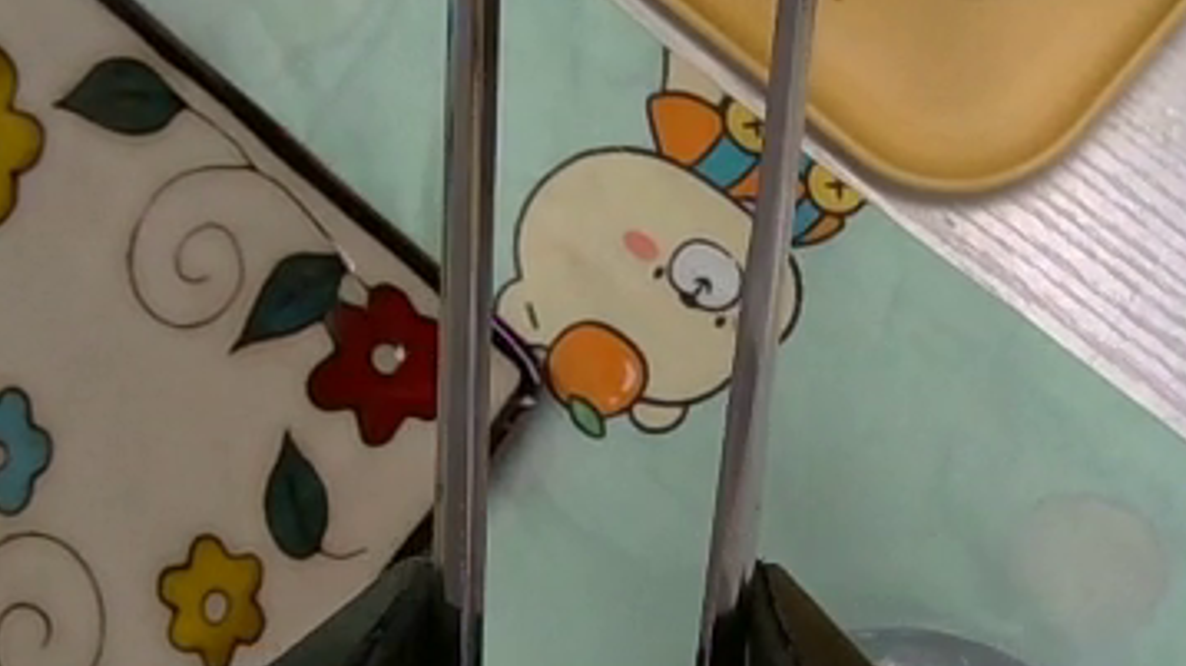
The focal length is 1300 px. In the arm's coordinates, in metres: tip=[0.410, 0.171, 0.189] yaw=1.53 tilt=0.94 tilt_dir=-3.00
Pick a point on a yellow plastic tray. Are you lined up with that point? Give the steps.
Yellow plastic tray: pixel (945, 91)
Going straight down, the gripper lands at: (786, 543)
Error right in the image ≈ 0.038 m
Error up in the image ≈ 0.105 m
Image right, in the arm's axes = (cos(yaw), sin(yaw)) = (cos(1.53), sin(1.53)) = (0.041, 0.999)
Image up, in the arm's axes = (-sin(yaw), cos(yaw)) = (-0.999, 0.041)
Move = error right × image right + error up × image up = 0.038 × (0.041, 0.999) + 0.105 × (-0.999, 0.041) = (-0.103, 0.042) m
Goal = tip + move = (0.410, 0.171) + (-0.103, 0.042) = (0.307, 0.213) m
Distance to move = √((-0.103)² + 0.042²) = 0.111 m
Lined up (within 0.02 m)? 0.111 ≥ 0.02, so no
